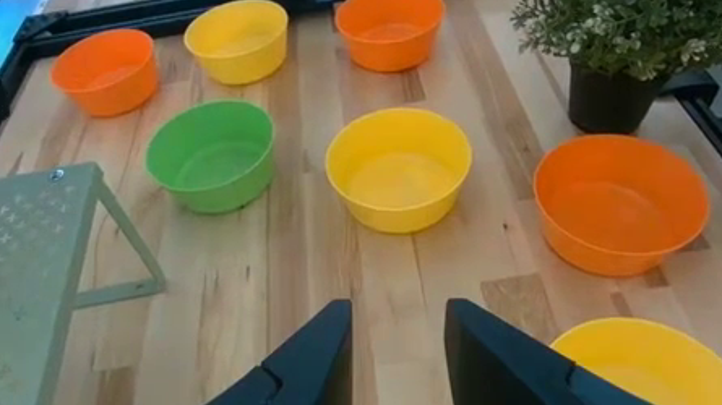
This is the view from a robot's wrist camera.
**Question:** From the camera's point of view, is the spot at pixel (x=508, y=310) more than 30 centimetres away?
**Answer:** yes

